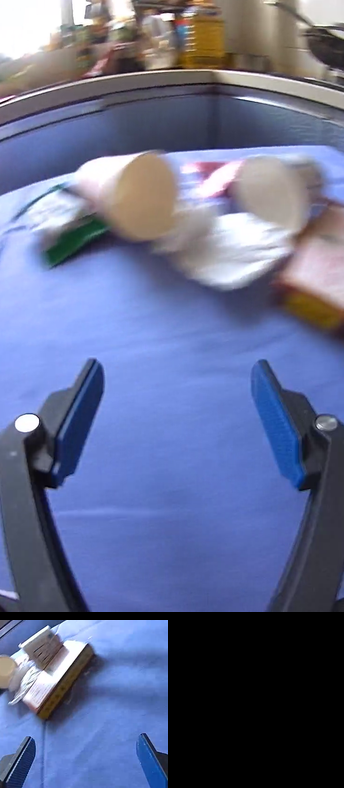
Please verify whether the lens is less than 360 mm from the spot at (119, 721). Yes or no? yes
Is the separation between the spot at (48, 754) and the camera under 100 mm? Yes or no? no
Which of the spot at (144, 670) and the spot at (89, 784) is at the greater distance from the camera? The spot at (144, 670) is farther.
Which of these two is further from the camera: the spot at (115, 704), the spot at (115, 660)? The spot at (115, 660), it's more distant.
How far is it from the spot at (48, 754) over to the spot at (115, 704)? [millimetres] Roughly 100 mm.
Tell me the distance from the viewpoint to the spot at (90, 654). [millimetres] 243 mm.
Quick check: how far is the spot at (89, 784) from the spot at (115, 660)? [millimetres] Straight line: 154 mm.
